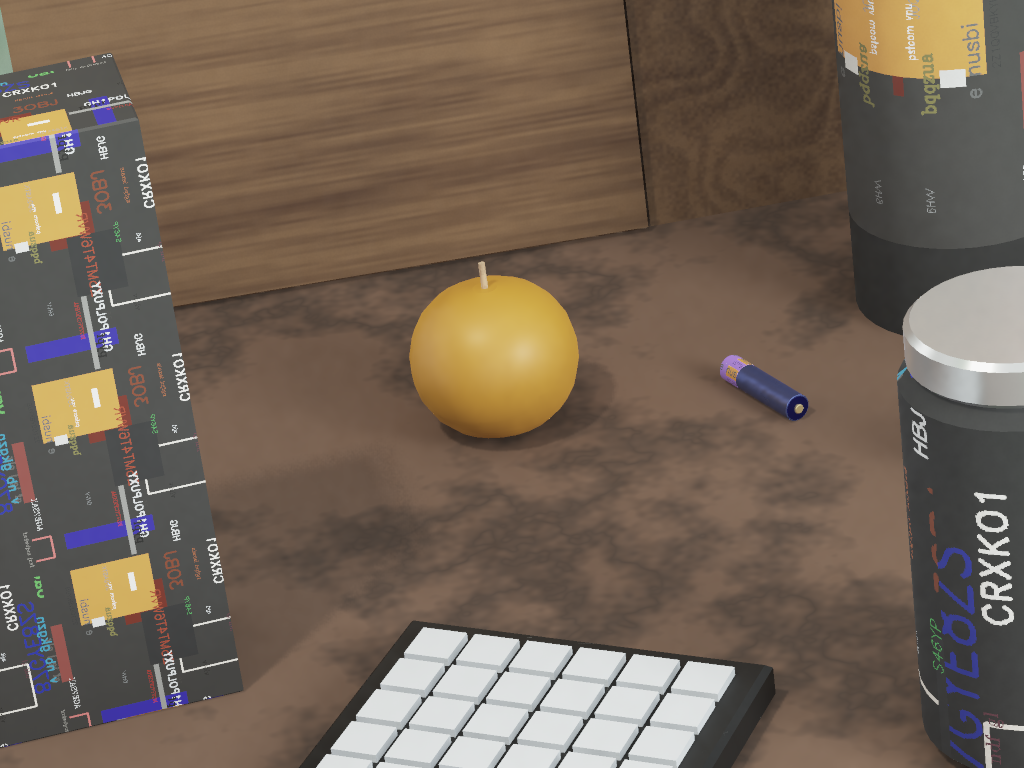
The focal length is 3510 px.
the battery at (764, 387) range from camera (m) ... 1.31
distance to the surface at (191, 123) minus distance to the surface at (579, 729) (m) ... 0.29
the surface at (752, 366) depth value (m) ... 1.33
